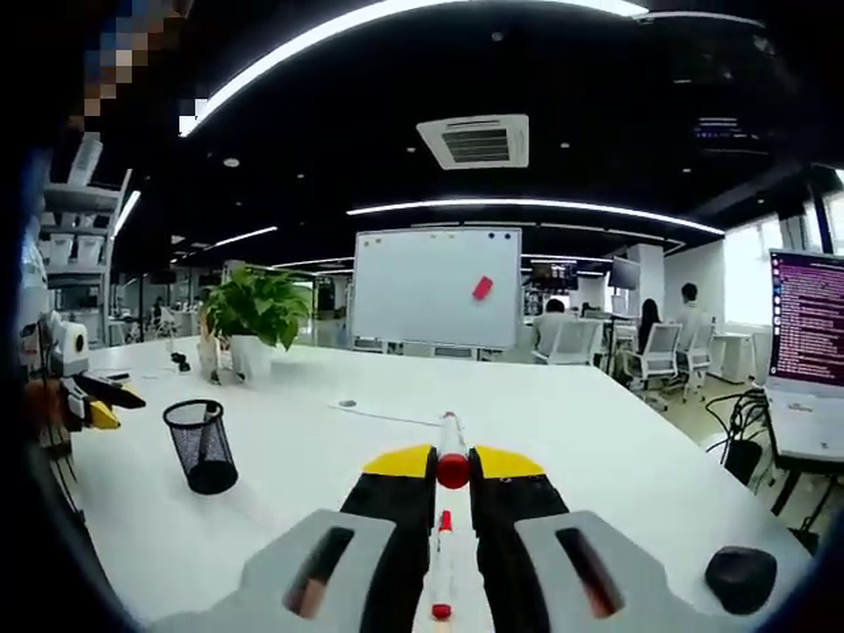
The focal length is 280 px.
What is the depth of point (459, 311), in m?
1.433
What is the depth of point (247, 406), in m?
0.491
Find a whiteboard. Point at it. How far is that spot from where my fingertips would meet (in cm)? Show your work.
Where the fingertips would meet: pixel (464, 432), depth ≈ 12.8 cm
Whiteboard: pixel (417, 276), depth ≈ 147.7 cm
Forward = object depth - fingertip depth = 147.7 - 12.8 = 134.9 cm
Right of the fingertips ≈ -13.9 cm
Down from the fingertips ≈ -28.6 cm
Total distance = √(forward² + right² + down²) = √(134.9² + (-13.9)² + (-28.6)²) = 138.6 cm
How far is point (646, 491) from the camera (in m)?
0.233
